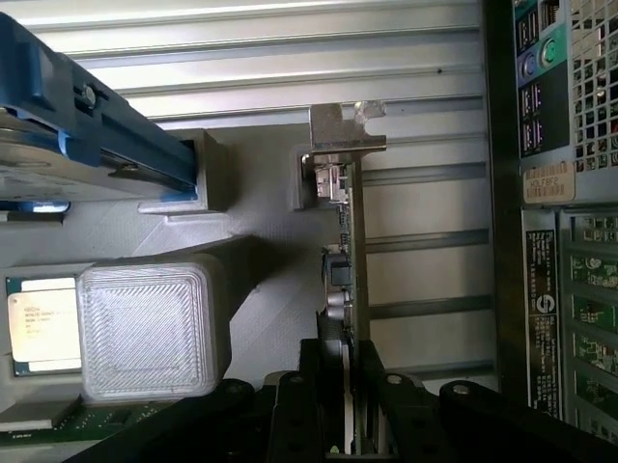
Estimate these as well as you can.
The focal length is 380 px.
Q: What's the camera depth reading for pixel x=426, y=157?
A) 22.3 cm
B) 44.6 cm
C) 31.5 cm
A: A) 22.3 cm
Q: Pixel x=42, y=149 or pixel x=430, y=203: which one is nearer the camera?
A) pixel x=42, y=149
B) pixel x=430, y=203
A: A) pixel x=42, y=149
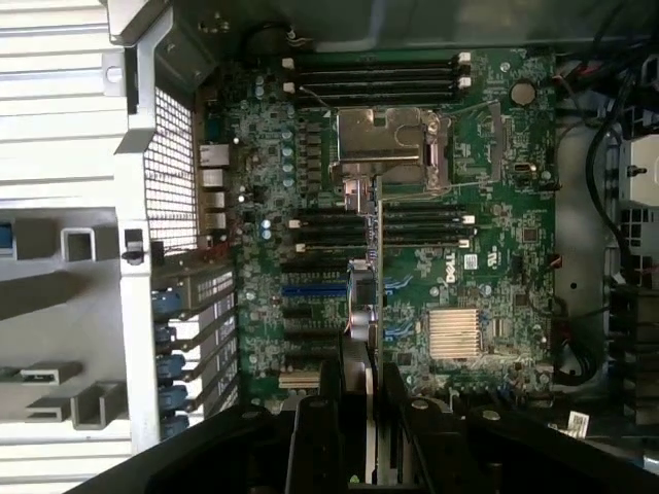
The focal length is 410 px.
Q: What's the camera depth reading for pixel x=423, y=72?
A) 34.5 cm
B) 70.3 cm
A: A) 34.5 cm
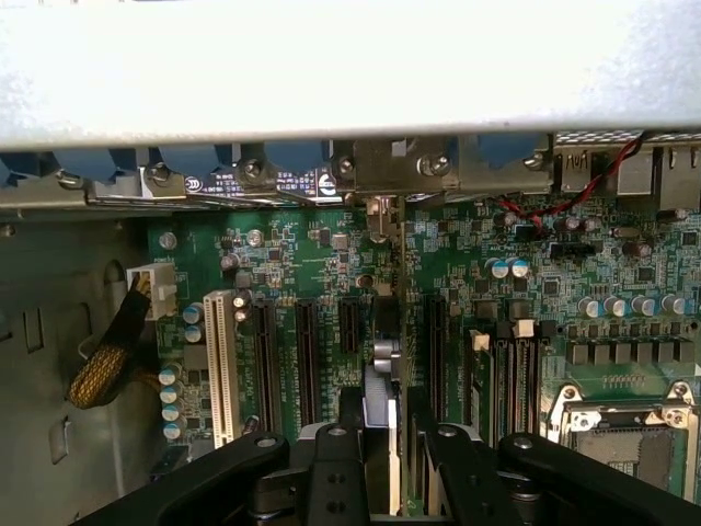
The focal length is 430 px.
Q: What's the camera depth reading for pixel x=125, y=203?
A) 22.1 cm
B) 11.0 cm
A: B) 11.0 cm
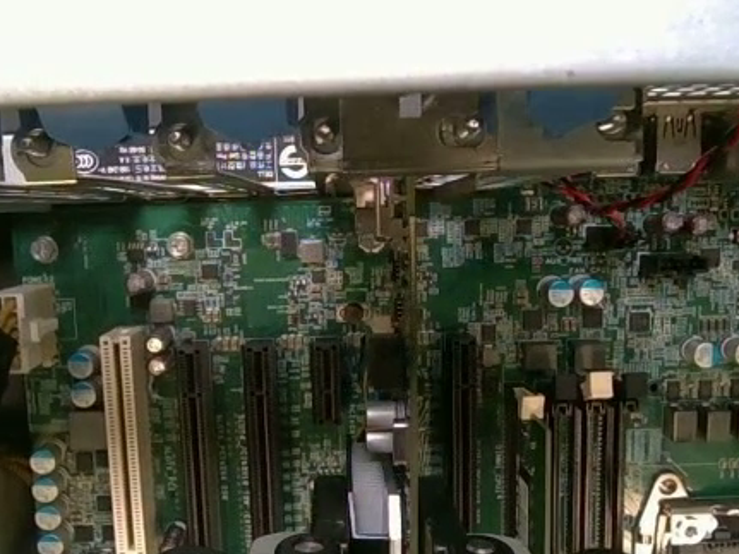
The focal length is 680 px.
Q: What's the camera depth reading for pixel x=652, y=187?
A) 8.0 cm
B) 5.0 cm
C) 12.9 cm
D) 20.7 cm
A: D) 20.7 cm
